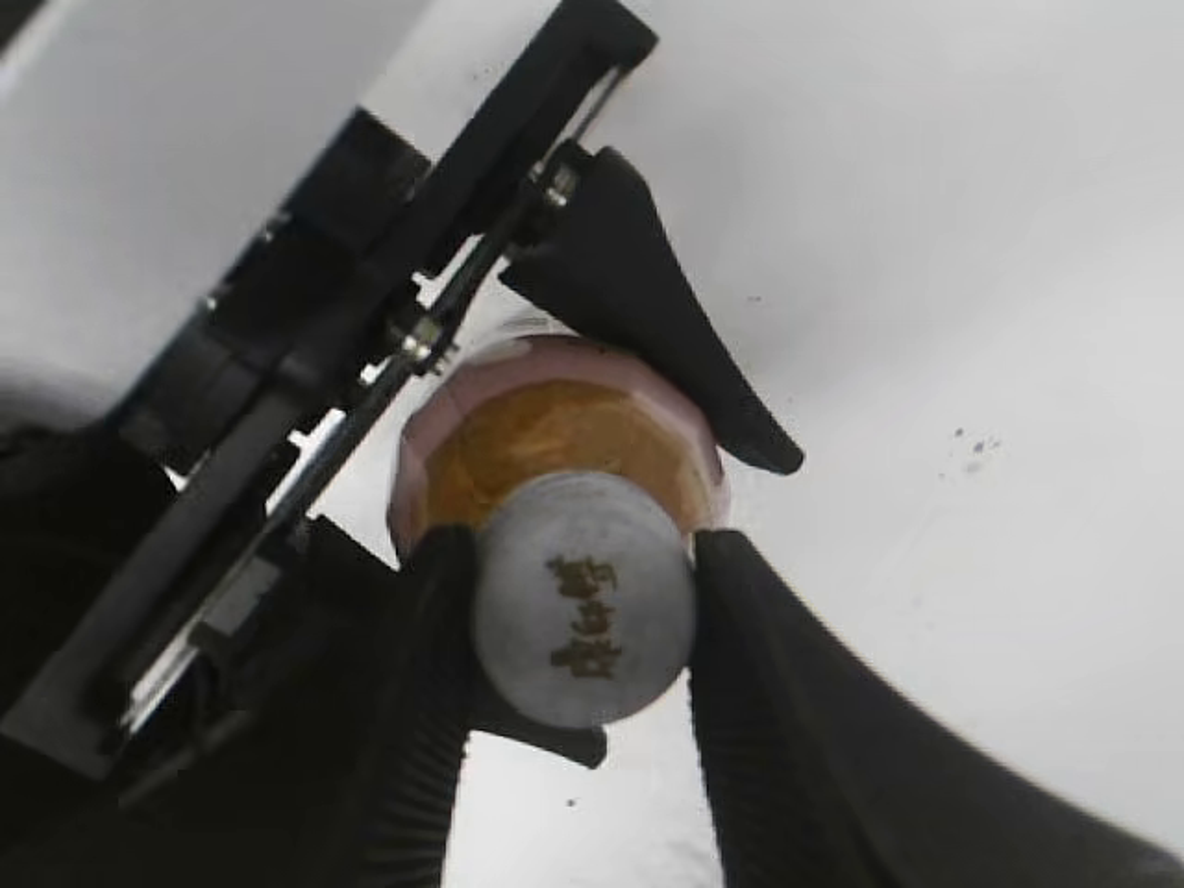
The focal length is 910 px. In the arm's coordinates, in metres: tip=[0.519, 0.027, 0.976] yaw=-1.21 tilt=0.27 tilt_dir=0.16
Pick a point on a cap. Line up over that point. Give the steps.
Cap: at (583, 596)
Where the gripper would land: (587, 600)
Error right in the picture: about -0.001 m
Error up in the picture: about 0.006 m
Picture right, in the arm's axes = (cos(yaw), sin(yaw)) = (cos(-1.21), sin(-1.21)) = (0.353, -0.936)
Picture up, in the arm's axes = (-sin(yaw), cos(yaw)) = (0.936, 0.353)
Move = error right * picture right + error up * picture up = -0.001 * (0.353, -0.936) + 0.006 * (0.936, 0.353) = (0.005, 0.003) m
Target = tip + move = (0.519, 0.027) + (0.005, 0.003) = (0.524, 0.030) m
Length of the move = sqrt(0.005^2 + 0.003^2) = 0.006 m
Lined up to begin with (within 0.02 m)? 0.006 < 0.02, so yes
